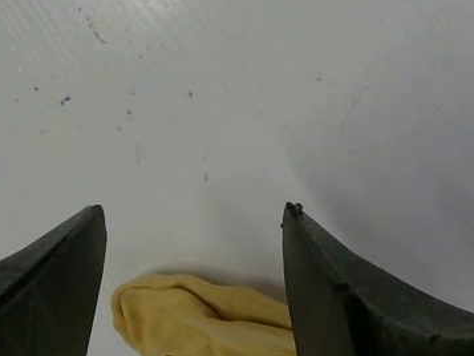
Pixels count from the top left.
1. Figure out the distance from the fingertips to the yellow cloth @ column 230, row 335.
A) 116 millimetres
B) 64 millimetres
A)
